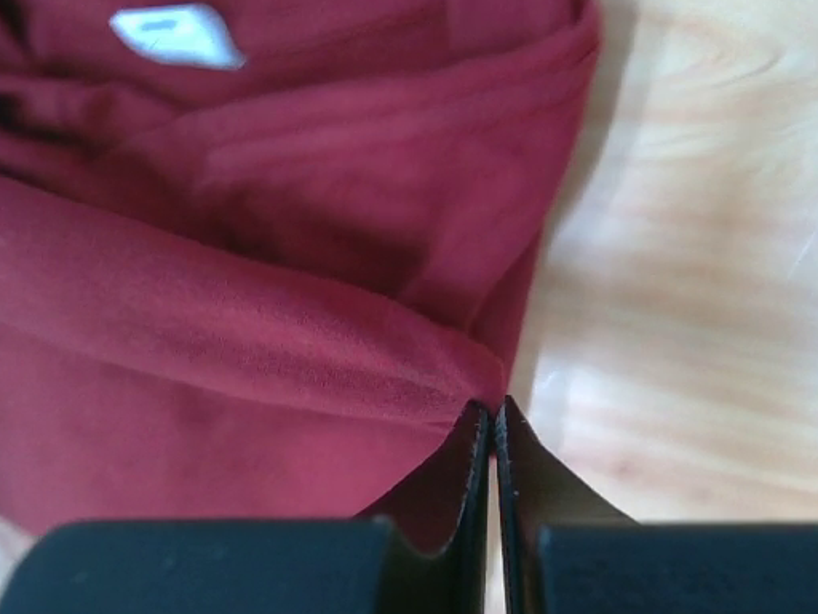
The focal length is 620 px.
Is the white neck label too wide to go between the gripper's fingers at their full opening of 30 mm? no
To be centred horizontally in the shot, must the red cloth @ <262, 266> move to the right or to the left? right
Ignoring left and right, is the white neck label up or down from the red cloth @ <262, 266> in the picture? up
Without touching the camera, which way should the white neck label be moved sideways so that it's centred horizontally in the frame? right
